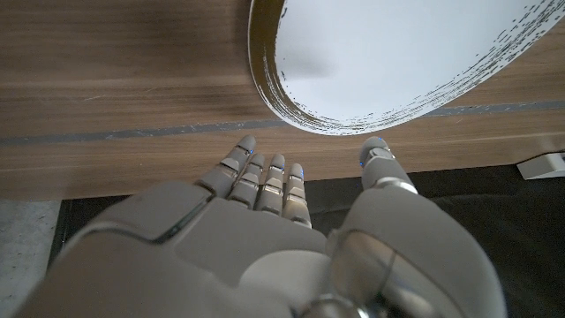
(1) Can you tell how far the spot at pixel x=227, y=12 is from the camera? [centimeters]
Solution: The camera is 14.6 cm from the spot at pixel x=227, y=12.
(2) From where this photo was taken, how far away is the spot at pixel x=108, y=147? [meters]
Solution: About 0.271 m from the camera.
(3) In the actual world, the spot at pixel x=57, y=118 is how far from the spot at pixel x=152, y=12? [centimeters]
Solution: Somewhere around 17.7 cm.
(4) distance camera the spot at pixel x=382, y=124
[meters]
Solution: I'd estimate 0.308 m.
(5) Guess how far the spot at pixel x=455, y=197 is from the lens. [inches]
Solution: That's 20.8 in.
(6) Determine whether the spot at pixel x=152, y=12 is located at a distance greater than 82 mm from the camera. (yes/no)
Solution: Yes.
